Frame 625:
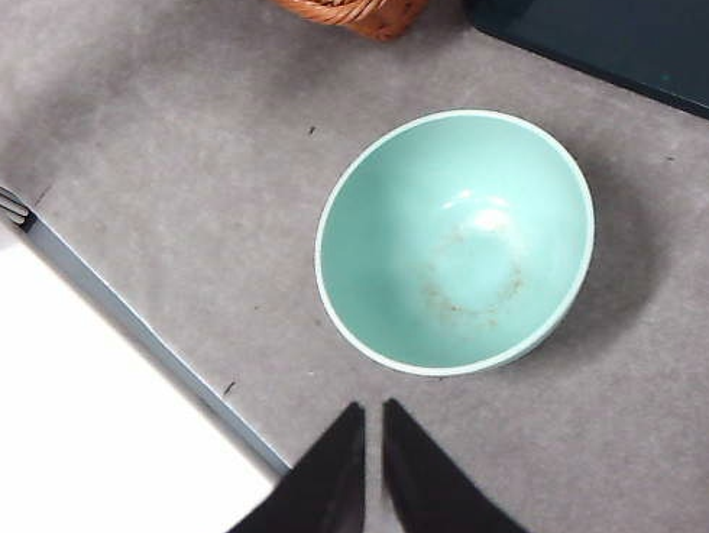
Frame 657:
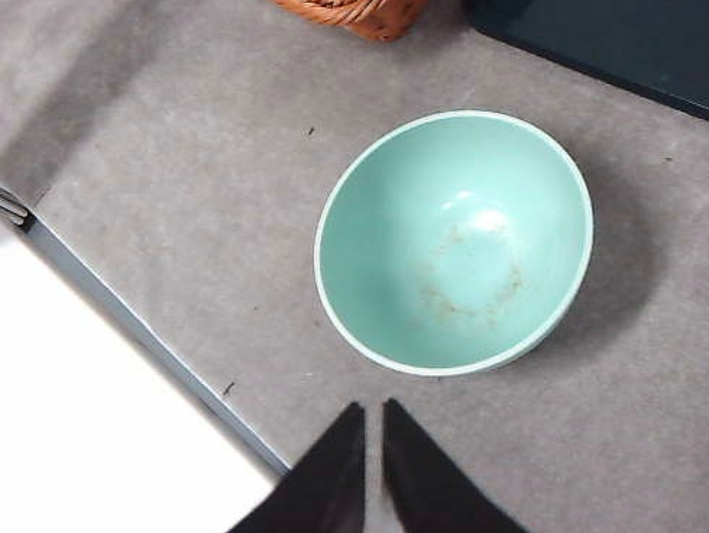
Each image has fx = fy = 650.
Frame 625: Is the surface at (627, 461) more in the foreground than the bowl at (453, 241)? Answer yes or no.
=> Yes
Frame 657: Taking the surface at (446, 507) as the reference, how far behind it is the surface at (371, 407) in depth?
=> 23.8 centimetres
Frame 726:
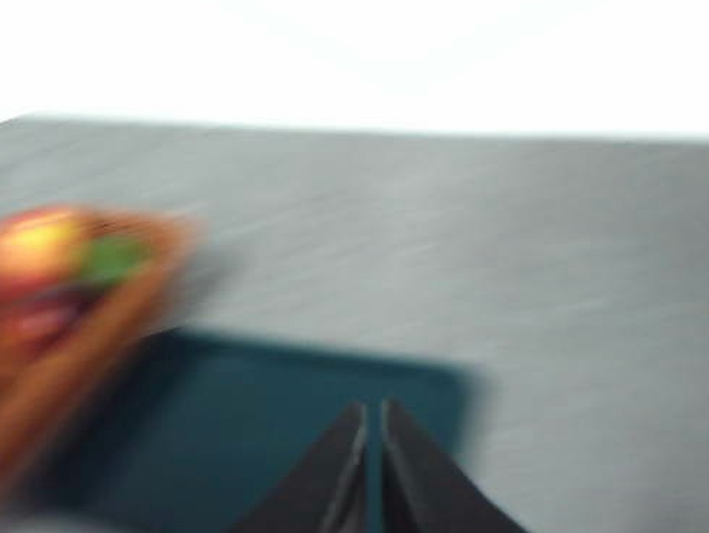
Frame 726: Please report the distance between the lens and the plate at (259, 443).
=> 43.2 centimetres
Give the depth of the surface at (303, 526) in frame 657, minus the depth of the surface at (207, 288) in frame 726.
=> -50.0 centimetres
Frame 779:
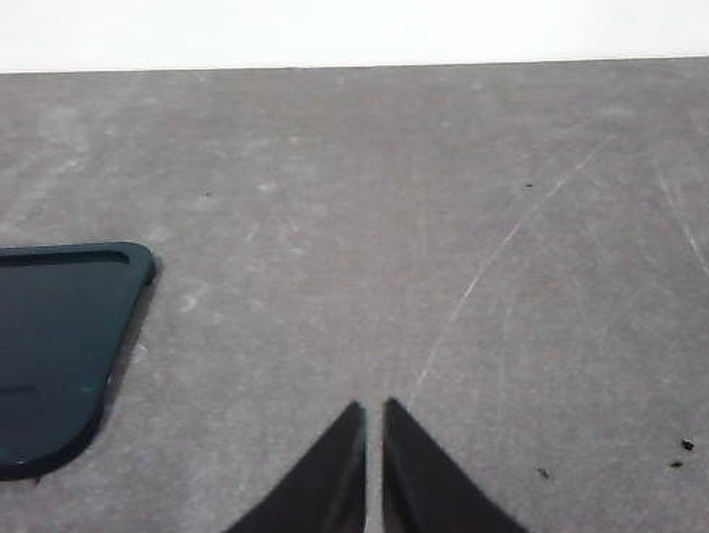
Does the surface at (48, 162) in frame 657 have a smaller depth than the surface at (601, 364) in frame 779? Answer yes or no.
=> No
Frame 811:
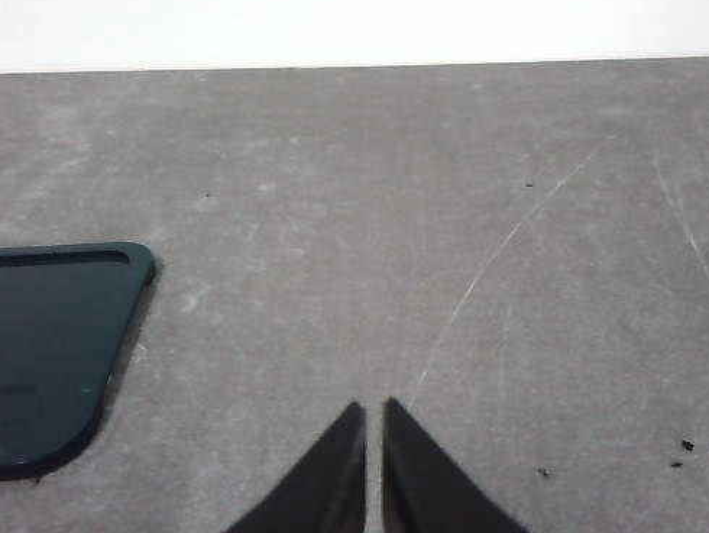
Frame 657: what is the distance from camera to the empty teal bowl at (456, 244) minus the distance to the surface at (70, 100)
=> -16.8 centimetres
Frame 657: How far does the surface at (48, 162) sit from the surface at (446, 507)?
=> 47.3 centimetres
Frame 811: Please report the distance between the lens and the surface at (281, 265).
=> 37.7 centimetres
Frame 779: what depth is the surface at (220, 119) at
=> 56.8 centimetres
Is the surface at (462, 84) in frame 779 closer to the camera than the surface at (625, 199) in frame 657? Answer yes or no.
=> No
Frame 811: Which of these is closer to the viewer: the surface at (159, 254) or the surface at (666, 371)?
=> The surface at (666, 371)
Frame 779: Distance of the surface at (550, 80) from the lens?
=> 64.4 centimetres
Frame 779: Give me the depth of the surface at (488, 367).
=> 30.1 centimetres
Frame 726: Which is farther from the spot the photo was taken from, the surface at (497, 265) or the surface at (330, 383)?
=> The surface at (497, 265)
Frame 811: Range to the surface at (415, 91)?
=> 62.4 centimetres
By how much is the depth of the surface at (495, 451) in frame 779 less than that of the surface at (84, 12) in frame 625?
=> 26.5 centimetres
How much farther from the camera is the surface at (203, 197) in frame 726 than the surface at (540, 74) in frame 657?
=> 36.5 centimetres
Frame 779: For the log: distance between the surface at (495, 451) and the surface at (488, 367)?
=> 4.9 centimetres
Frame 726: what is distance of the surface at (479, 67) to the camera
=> 68.7 centimetres
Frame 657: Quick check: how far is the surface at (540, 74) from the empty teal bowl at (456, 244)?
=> 10.4 centimetres
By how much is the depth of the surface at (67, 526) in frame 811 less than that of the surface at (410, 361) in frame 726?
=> 23.6 centimetres
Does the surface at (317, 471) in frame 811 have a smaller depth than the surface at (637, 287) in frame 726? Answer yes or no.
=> Yes
